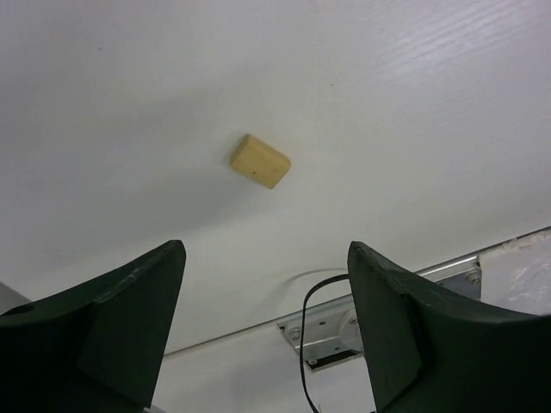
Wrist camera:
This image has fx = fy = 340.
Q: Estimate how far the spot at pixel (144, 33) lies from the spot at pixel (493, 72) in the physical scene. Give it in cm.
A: 19.9
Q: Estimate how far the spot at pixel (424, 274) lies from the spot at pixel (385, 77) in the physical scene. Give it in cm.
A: 19.9
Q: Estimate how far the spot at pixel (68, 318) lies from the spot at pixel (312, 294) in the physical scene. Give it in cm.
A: 26.4
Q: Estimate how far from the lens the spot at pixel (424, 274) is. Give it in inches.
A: 12.4
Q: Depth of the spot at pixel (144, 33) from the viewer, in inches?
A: 6.5
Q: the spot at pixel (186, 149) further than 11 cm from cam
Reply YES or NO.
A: YES
